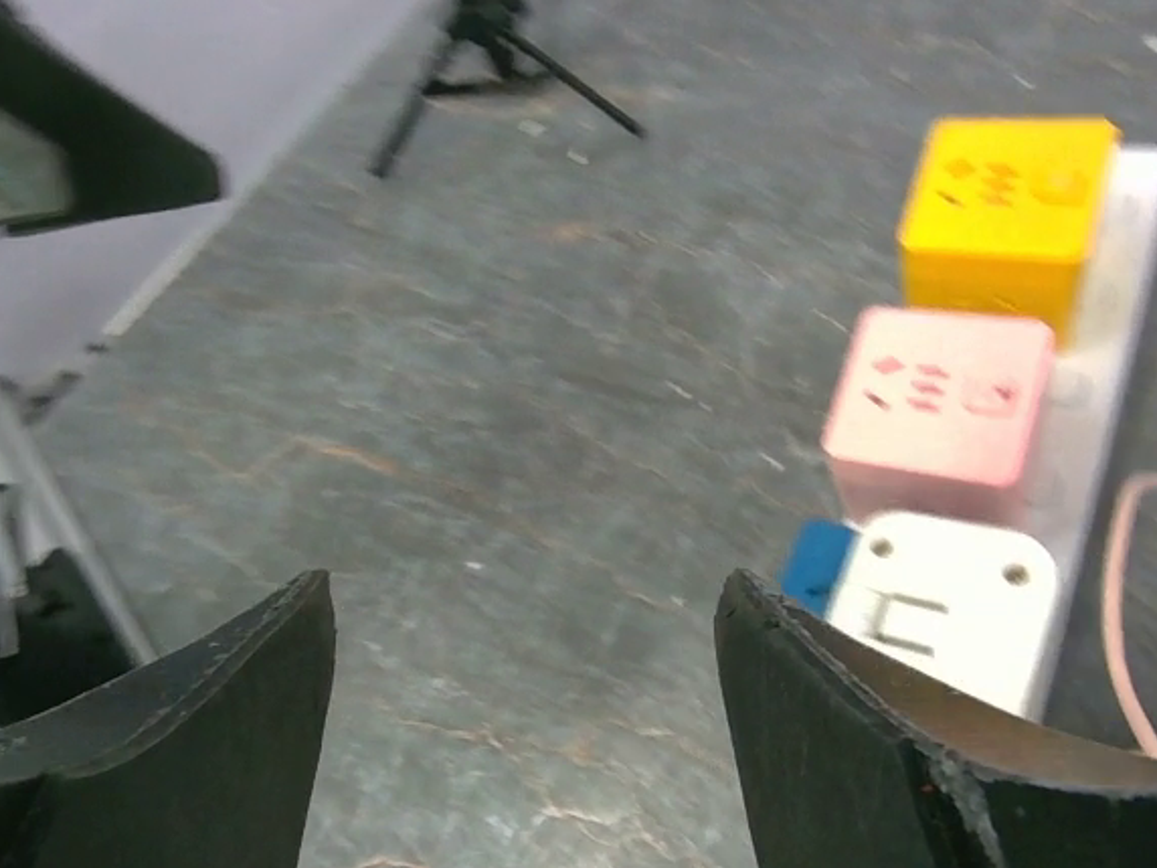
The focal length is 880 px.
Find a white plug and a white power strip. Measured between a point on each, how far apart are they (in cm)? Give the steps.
White plug: pixel (945, 587), depth ≈ 23.7 cm
White power strip: pixel (1006, 672), depth ≈ 21.9 cm
Gap across the image ≈ 2.1 cm
Depth gap = 23.7 − 21.9 = 1.8 cm
Straight-line distance = √(gap across the image² + depth gap²) = √(2.1² + 1.8²) = 2.8 cm
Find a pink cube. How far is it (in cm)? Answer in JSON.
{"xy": [945, 373], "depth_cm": 28.3}
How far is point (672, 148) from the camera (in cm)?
49.4
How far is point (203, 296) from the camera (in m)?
0.616
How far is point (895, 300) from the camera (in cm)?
39.9
